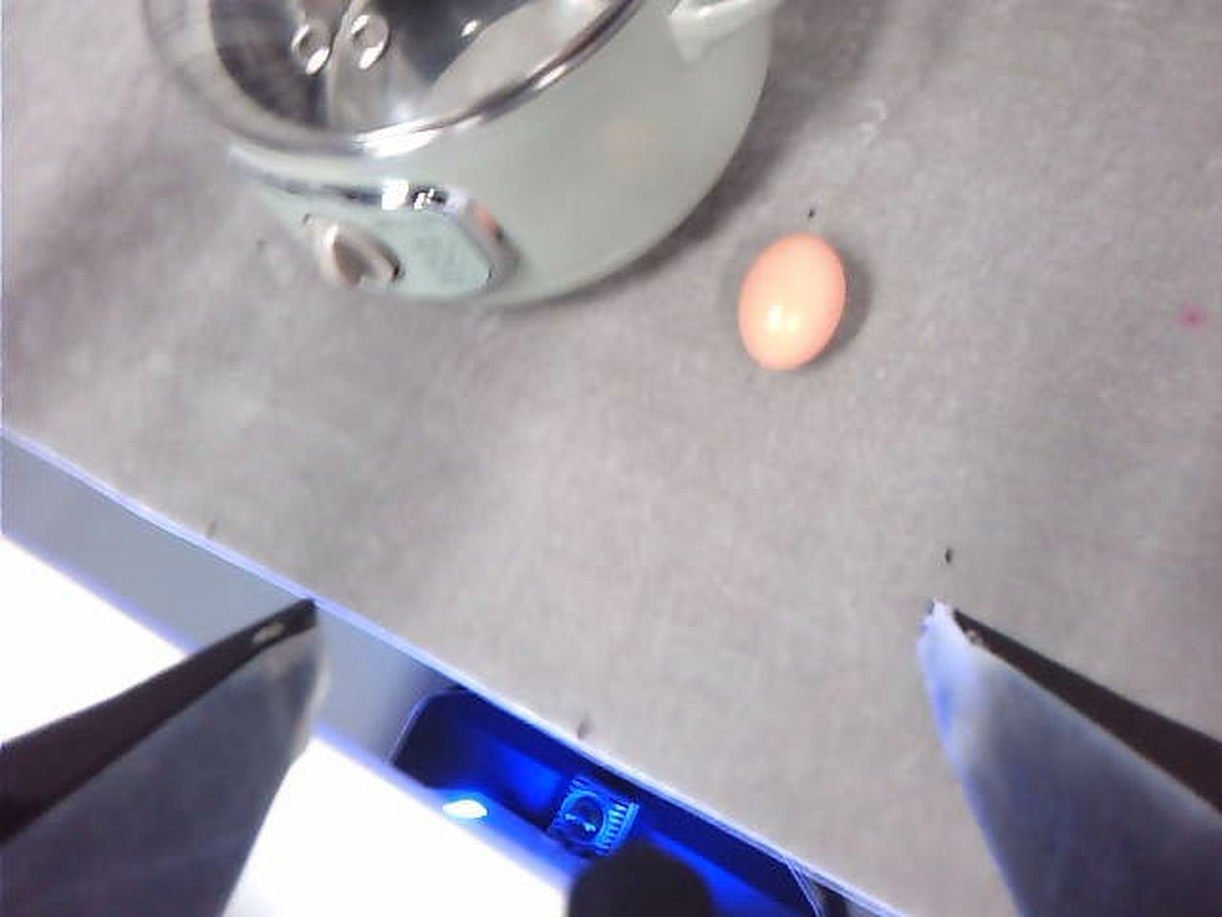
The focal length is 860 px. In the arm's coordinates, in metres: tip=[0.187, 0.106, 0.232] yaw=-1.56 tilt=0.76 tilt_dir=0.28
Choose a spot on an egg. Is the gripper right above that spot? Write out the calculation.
Egg: at (793, 298)
Spot straight below the gripper: (756, 714)
Error right in the image: about 0.026 m
Error up in the image: about 0.157 m
Image right, in the arm's axes = (cos(yaw), sin(yaw)) = (cos(-1.56), sin(-1.56)) = (0.011, -1.000)
Image up, in the arm's axes = (-sin(yaw), cos(yaw)) = (1.000, 0.011)
Move = error right * image right + error up * image up = 0.026 * (0.011, -1.000) + 0.157 * (1.000, 0.011) = (0.157, -0.024) m
Goal = tip + move = (0.187, 0.106) + (0.157, -0.024) = (0.344, 0.082) m
Distance to move = sqrt(0.157^2 + (-0.024)^2) = 0.159 m
Lined up (within 0.02 m)? 0.159 >= 0.02, so no
